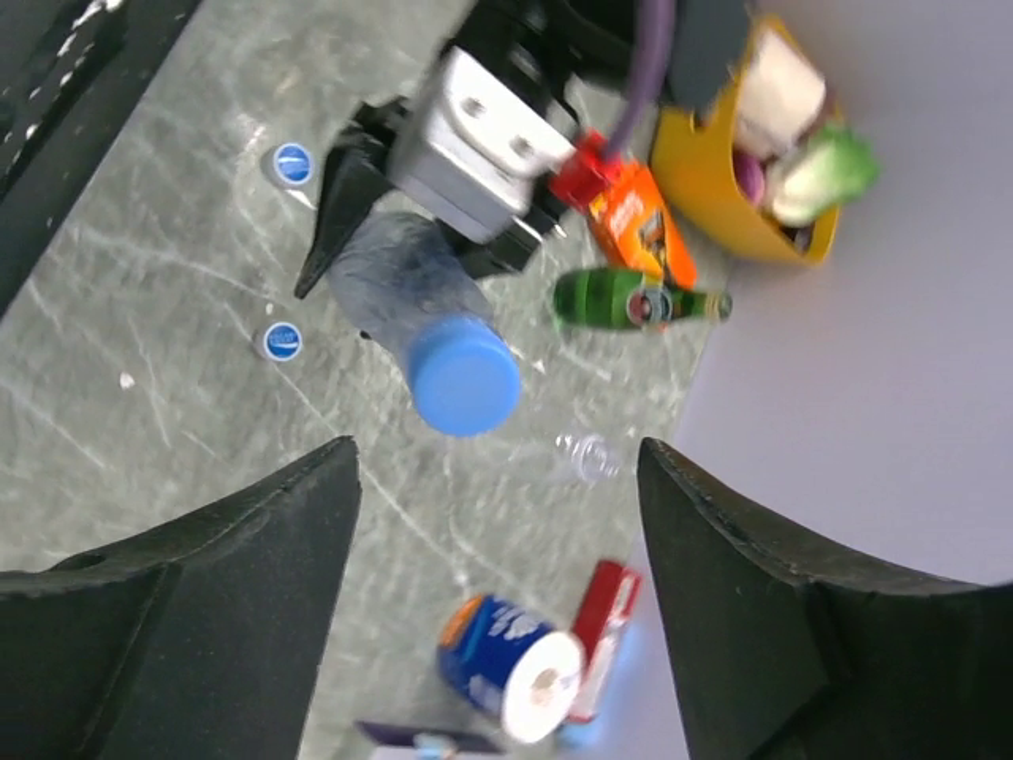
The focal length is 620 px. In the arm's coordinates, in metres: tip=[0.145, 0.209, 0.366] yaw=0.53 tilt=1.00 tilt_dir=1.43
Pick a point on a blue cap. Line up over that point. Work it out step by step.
Blue cap: pixel (462, 372)
Going straight down, the gripper lands at: (141, 343)
Offset right in the picture ≈ 0.012 m
Offset up in the picture ≈ 0.015 m (measured parallel to the ground, though from here the point appears below the landing spot)
Picture right, in the arm's axes = (cos(yaw), sin(yaw)) = (cos(0.53), sin(0.53)) = (0.863, 0.506)
Picture up, in the arm's axes = (-sin(yaw), cos(yaw)) = (-0.506, 0.863)
Move = offset right × picture right + offset up × picture up = 0.012 × (0.863, 0.506) + 0.015 × (-0.506, 0.863) = (0.003, 0.019) m
Goal = tip + move = (0.145, 0.209) + (0.003, 0.019) = (0.148, 0.228) m
Length of the move = √(0.003² + 0.019²) = 0.019 m
Lined up to begin with (within 0.02 m)? 0.019 < 0.02, so yes
